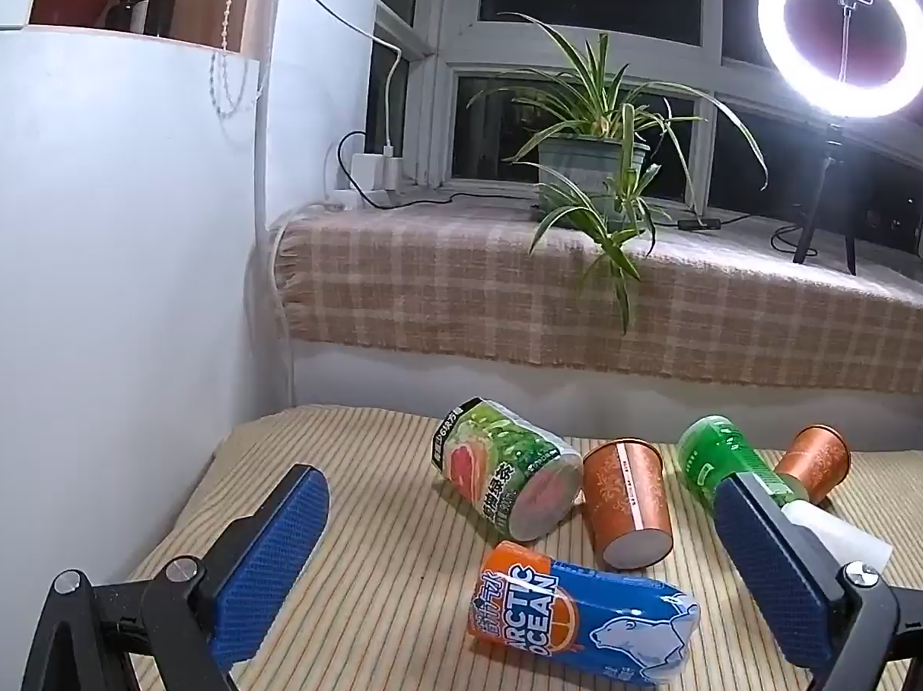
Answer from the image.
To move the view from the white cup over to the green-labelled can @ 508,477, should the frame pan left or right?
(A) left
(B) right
(A) left
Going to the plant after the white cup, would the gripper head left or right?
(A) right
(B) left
(B) left
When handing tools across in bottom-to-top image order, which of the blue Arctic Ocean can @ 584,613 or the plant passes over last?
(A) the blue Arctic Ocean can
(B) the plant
(B) the plant
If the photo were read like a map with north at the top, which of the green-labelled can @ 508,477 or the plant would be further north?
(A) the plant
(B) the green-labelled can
(A) the plant
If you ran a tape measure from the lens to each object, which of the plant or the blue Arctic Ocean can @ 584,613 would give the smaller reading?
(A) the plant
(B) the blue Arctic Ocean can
(B) the blue Arctic Ocean can
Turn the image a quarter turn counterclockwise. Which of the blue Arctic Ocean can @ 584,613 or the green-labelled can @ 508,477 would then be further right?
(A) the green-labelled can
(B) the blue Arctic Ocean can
(B) the blue Arctic Ocean can
